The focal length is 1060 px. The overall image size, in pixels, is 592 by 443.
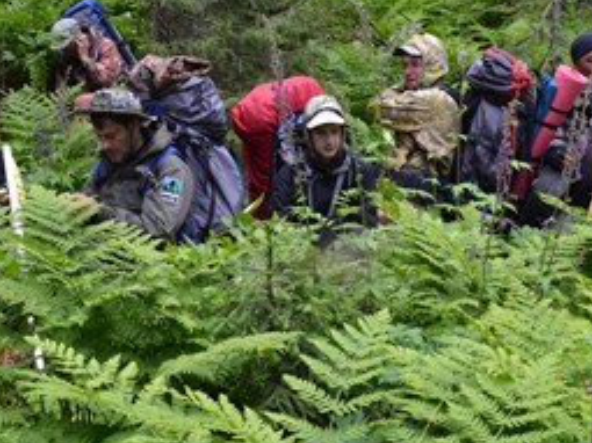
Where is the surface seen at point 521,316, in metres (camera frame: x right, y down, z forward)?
(0.95, 0.40, 4.48)

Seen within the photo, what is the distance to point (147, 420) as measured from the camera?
12.7 ft

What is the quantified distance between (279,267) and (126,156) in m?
2.19

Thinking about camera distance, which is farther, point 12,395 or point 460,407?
point 12,395

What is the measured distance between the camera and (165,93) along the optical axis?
23.5 feet

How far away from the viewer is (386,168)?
313 inches

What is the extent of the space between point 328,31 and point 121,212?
5.23 meters

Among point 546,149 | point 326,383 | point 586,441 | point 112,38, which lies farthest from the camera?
point 112,38

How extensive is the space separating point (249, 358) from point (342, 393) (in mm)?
452

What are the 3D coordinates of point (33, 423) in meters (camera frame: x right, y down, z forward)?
(-1.05, 0.81, 4.31)

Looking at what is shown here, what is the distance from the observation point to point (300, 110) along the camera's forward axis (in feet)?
24.6

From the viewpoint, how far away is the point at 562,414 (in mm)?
3707

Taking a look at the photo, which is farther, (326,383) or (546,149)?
(546,149)

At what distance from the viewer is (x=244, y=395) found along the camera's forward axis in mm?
4478

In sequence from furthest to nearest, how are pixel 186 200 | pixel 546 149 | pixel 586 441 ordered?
pixel 546 149 → pixel 186 200 → pixel 586 441

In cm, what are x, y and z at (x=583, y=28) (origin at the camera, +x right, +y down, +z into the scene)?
(309, -207, 1122)

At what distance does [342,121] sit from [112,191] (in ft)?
4.95

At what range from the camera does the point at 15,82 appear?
12.0 metres

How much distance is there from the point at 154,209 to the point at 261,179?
5.59ft

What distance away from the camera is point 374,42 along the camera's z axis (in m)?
12.6

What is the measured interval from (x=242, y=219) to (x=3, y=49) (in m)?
7.12

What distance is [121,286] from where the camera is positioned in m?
4.41

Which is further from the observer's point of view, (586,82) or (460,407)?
(586,82)
